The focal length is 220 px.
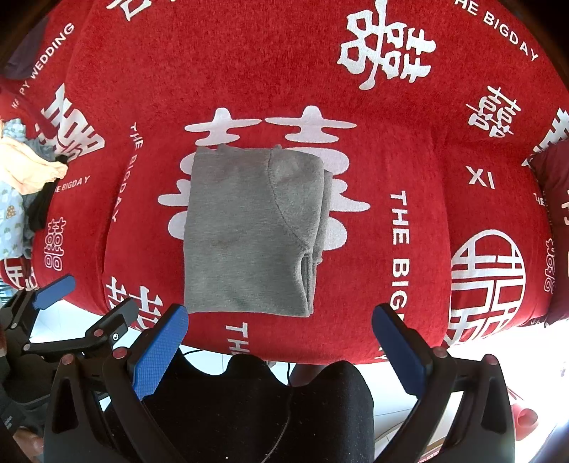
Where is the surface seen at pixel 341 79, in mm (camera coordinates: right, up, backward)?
(116, 304, -313)

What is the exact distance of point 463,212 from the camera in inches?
13.61

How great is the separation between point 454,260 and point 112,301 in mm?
775

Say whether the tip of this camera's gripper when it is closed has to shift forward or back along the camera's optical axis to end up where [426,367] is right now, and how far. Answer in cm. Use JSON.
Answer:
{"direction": "back", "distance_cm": 6.8}

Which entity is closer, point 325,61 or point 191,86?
point 325,61

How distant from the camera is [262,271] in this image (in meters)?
0.300

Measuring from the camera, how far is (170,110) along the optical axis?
1.286 feet

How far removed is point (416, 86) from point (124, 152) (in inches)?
29.22

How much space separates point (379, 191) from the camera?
0.355 m

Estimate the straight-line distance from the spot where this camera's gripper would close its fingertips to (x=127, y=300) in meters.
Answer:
0.112

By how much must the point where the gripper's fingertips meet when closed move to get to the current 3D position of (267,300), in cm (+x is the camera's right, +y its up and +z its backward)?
(-1.7, -4.5, -17.0)

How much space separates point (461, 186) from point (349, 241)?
12.80 inches

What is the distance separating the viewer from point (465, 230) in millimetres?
340

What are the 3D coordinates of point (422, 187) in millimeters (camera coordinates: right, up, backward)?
(283, 110, -356)

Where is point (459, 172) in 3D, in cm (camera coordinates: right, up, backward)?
(42.2, 16.5, -36.3)

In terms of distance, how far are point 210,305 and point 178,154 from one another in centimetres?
33.1

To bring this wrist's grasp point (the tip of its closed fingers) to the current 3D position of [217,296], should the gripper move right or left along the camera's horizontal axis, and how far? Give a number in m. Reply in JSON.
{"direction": "left", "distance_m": 0.092}

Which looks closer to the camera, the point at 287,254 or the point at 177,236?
the point at 287,254

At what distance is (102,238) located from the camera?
42.3cm

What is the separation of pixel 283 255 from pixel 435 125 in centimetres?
46.6

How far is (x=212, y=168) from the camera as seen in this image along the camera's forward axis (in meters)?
0.339

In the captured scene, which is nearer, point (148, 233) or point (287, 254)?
point (287, 254)

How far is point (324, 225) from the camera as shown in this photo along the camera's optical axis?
33.3 centimetres

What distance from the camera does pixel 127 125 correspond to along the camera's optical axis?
414 millimetres

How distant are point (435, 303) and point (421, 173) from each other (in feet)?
0.848
